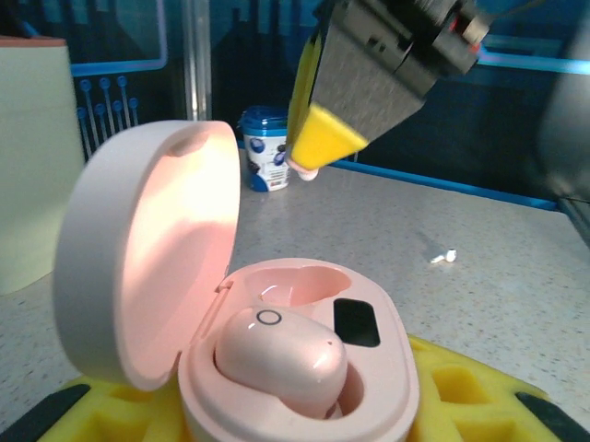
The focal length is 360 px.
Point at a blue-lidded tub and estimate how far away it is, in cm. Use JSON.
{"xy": [263, 123], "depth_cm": 49.2}
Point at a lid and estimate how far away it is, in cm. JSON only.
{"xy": [148, 234], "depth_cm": 6.3}
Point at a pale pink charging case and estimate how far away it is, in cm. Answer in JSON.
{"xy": [146, 294], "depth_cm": 6.1}
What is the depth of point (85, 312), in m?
0.042
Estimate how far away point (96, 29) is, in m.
0.552
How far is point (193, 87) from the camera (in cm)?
76.4
